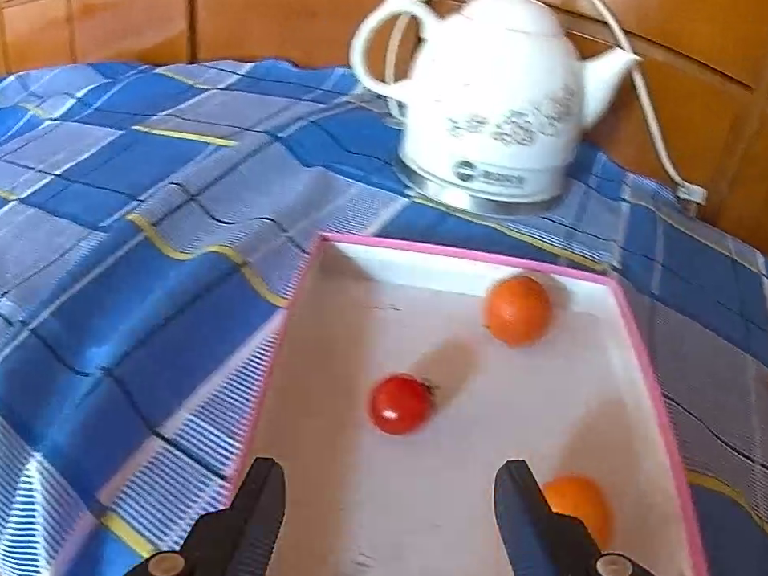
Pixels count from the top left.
**Question:** Suppose this picture is shown in a mirrored, selfie-style preview. Does the blue plaid worktop seen at <87, 263> appear on the left or right side of the white kettle seen at <492, 114>?
**Answer:** Right.

**Question:** To keep a tool well away from the blue plaid worktop seen at <87, 263>, on which side of the tomato seen at <401, 403> should it wait, left or right in the image?
**Answer:** Right.

